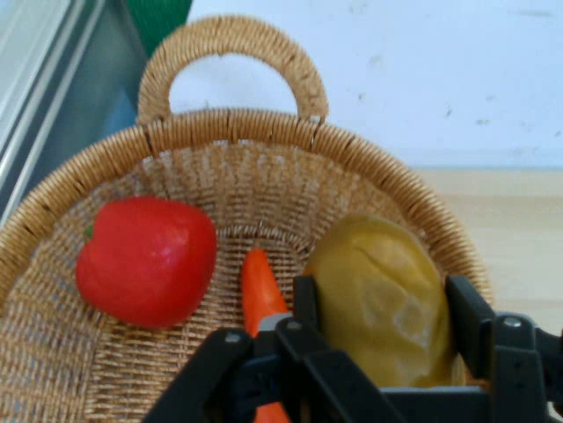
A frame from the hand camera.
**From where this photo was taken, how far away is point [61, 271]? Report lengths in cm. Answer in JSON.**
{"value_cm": 32.3}

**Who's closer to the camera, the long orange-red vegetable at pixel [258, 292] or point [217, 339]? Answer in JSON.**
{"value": "point [217, 339]"}

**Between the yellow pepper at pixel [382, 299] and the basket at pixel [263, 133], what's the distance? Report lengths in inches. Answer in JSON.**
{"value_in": 6.9}

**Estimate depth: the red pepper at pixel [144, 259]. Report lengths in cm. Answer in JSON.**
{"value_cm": 27.8}

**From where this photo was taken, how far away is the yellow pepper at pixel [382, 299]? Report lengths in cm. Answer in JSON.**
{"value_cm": 16.7}

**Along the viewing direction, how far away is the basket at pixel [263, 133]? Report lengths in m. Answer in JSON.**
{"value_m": 0.318}

